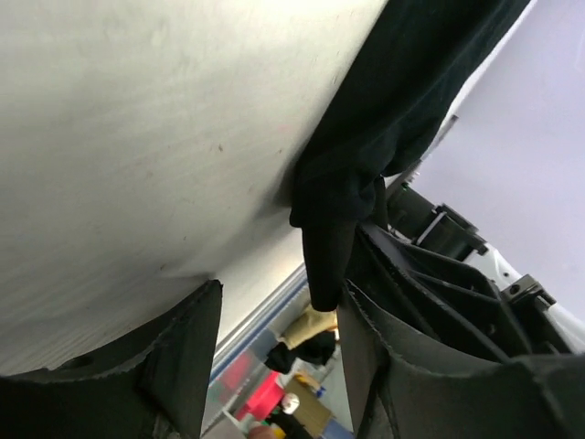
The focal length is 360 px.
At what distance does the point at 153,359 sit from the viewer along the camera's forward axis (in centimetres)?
7.5

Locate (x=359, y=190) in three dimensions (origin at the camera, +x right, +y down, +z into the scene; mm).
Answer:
(25, -13, 143)

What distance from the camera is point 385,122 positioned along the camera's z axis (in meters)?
0.13

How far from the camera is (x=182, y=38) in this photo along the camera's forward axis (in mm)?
56

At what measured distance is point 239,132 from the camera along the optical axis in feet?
0.29

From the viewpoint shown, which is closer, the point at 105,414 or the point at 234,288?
the point at 105,414

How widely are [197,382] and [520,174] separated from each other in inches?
29.75

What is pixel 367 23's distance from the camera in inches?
4.12

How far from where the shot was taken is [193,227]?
102 millimetres

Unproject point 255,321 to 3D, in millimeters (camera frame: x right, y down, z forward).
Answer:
(-38, 88, 315)

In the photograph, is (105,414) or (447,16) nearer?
(105,414)

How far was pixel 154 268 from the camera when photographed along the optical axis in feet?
0.33

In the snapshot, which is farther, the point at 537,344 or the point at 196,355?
the point at 537,344

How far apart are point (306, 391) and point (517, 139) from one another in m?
2.37

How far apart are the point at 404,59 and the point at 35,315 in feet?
0.41

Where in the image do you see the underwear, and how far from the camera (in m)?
(402,101), 0.125 m

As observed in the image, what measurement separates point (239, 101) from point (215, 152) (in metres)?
0.01

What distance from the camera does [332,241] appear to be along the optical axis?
142 mm
